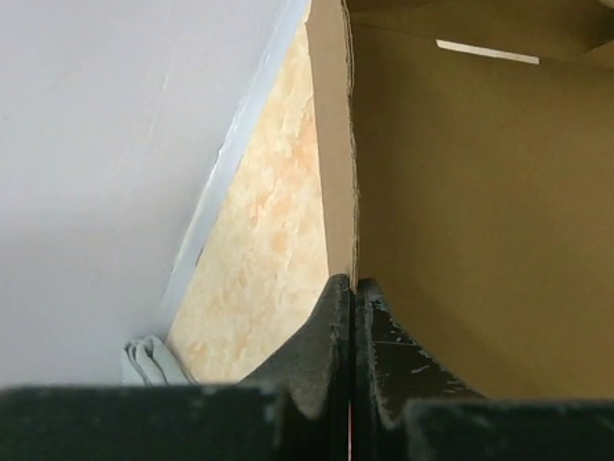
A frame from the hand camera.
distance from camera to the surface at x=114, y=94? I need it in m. Around 0.523 metres.
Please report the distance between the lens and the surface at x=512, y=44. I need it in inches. Somewhere near 9.3 inches.
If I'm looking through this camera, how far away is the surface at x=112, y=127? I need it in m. Roughly 0.541 metres.
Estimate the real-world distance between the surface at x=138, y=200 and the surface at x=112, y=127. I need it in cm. That's roughly 9.5 centimetres.
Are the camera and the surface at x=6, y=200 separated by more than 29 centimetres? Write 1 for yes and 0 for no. 1
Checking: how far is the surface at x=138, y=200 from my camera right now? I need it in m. Somewhere near 0.608 metres.
